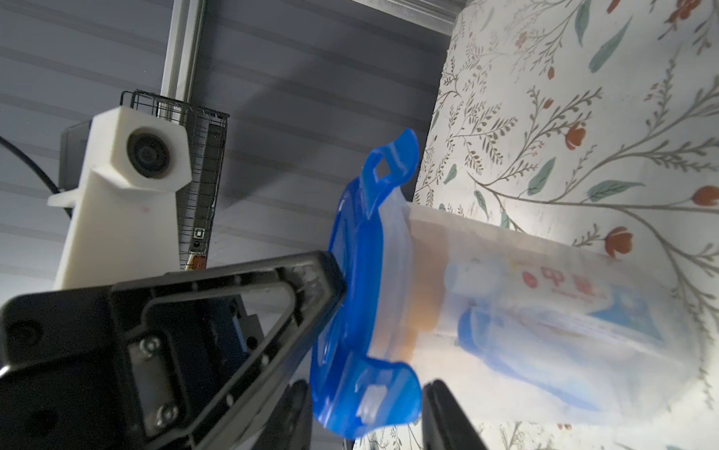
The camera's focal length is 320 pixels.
What's the depth of the point at column 74, row 34 in this frame?
Answer: 45.3 centimeters
Taking the point at column 695, row 303 as the closer one, how much farther is the point at column 340, row 156?
Answer: 40.2 centimeters
Next, the distance between the point at column 183, row 365 and the point at column 695, row 303.
Answer: 19.8 centimeters
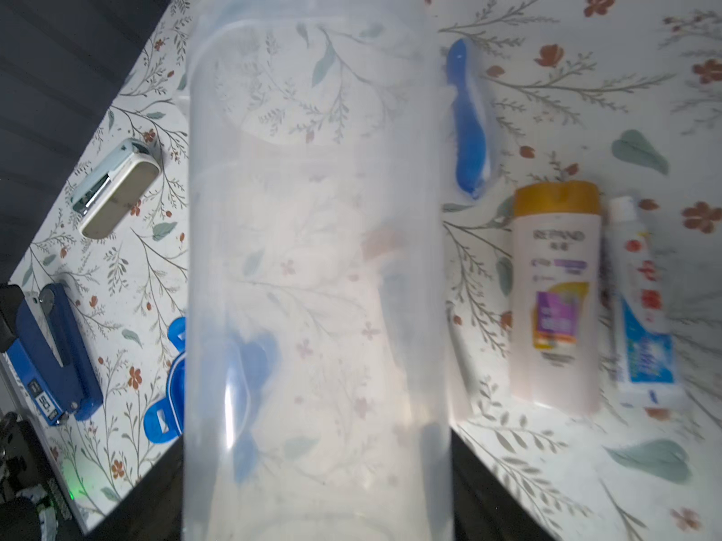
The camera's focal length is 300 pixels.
What's the depth of the point at column 535, row 421 in this frame?
Answer: 19.7 centimeters
Next, the distance between the point at column 676, row 458 and the point at column 529, row 419.
Answer: 6.6 centimeters
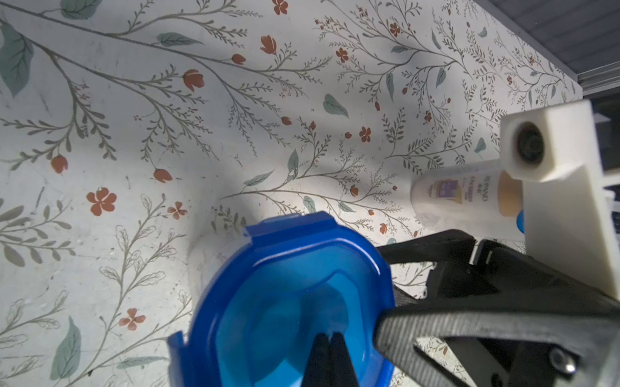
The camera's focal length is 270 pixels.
What's the depth of the point at column 53, row 104 in this frame?
Answer: 18.2 centimeters
Next, the distance between the point at column 446, row 157 and the point at column 118, row 142.
Answer: 35.5 centimeters
